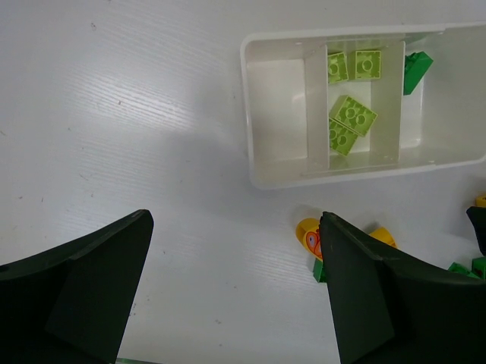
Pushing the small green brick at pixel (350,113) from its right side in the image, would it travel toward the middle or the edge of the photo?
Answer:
the middle
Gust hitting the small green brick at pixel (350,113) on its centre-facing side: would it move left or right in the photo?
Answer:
right
